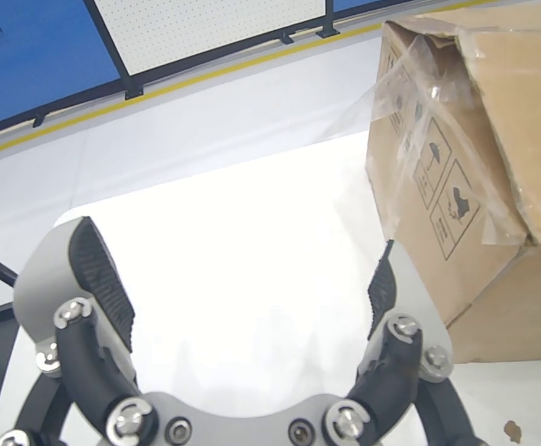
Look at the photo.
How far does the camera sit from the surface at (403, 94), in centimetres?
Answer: 20.4
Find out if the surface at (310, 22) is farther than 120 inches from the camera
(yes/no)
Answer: no
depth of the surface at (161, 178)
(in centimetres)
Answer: 136.5
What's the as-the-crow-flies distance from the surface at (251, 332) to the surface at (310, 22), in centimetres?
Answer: 240.2
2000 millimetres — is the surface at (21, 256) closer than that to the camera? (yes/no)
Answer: yes
